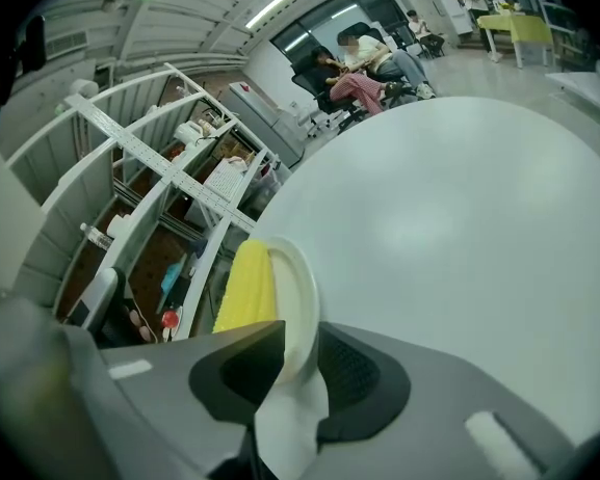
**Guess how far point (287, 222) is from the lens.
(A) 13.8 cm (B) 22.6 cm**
B

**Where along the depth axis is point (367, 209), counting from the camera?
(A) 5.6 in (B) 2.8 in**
A

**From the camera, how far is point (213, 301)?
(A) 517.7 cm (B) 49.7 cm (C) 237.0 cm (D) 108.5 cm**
D

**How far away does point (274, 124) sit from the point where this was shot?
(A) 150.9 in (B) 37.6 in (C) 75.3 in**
C

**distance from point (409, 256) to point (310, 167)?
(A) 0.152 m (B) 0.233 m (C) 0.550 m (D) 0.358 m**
B

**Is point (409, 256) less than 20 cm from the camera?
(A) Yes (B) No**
A

